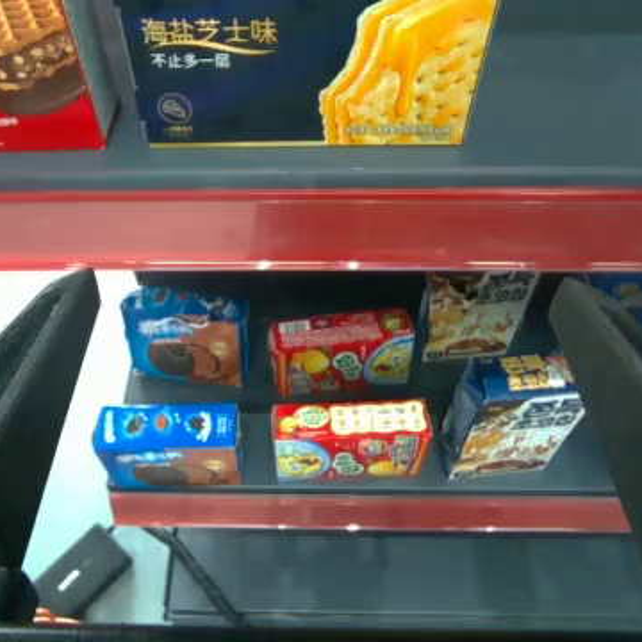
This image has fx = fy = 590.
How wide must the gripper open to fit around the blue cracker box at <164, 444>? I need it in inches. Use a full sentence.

Width-wise, the blue cracker box at <164, 444> comes in at 3.4 inches.

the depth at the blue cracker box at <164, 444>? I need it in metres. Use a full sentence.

The estimated depth of the blue cracker box at <164, 444> from the camera is 0.574 metres.

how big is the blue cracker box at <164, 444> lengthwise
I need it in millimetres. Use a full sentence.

Measured end to end, the blue cracker box at <164, 444> is approximately 139 millimetres.

